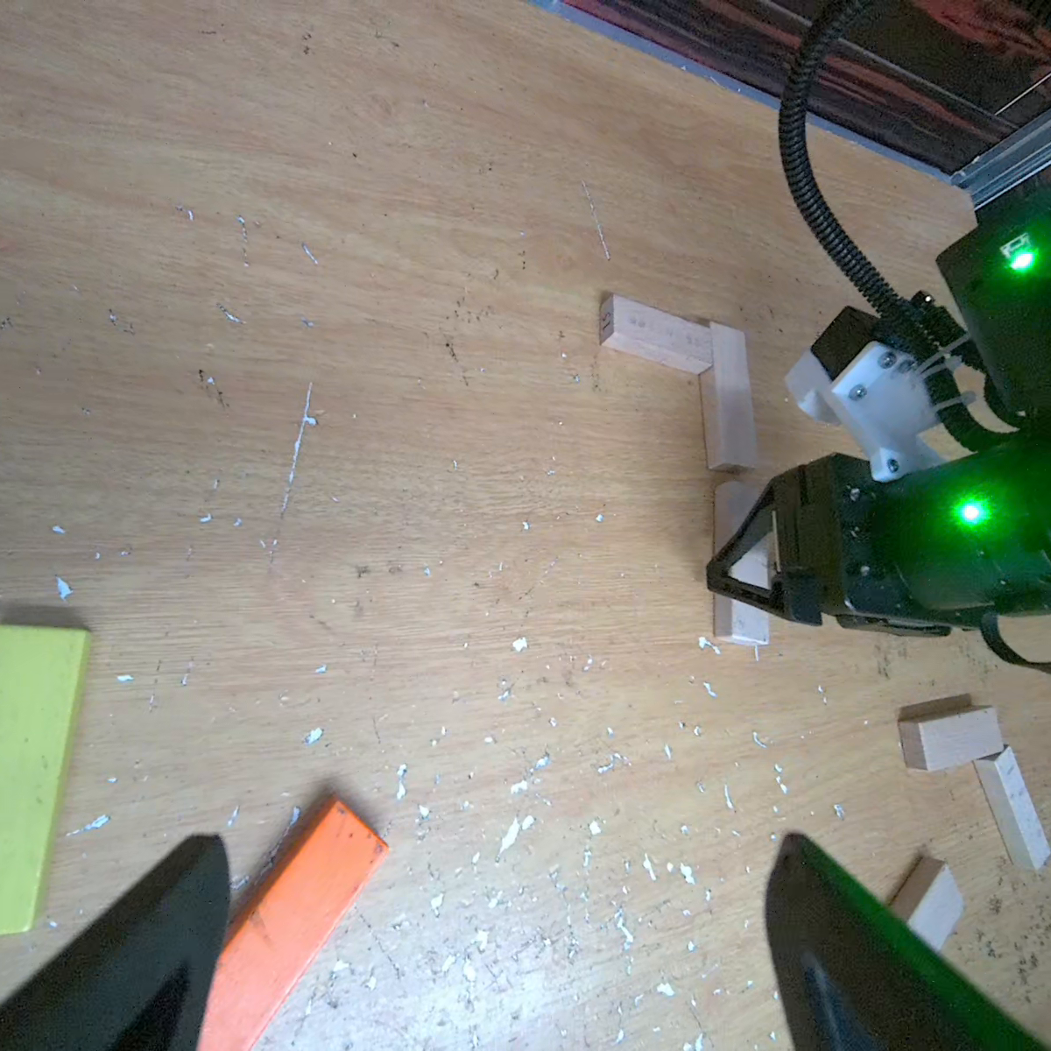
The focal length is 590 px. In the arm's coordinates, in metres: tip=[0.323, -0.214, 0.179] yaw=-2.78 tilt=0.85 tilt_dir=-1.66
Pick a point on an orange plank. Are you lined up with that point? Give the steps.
Orange plank: at (299, 911)
Going straight down, the gripper lands at: (303, 768)
Error right in the picture: about 0.000 m
Error up in the picture: about -0.046 m
Picture right, in the arm's axes = (cos(yaw), sin(yaw)) = (cos(-2.78), sin(-2.78)) = (-0.935, -0.354)
Picture up, in the arm's axes = (-sin(yaw), cos(yaw)) = (0.354, -0.935)
Move = error right * picture right + error up * picture up = 0.000 * (-0.935, -0.354) + (-0.046) * (0.354, -0.935) = (-0.016, 0.043) m
Target = tip + move = (0.323, -0.214) + (-0.016, 0.043) = (0.307, -0.171) m
Distance to move = sqrt((-0.016)^2 + 0.043^2) = 0.046 m
Lined up (within 0.02 m)? 0.046 >= 0.02, so no
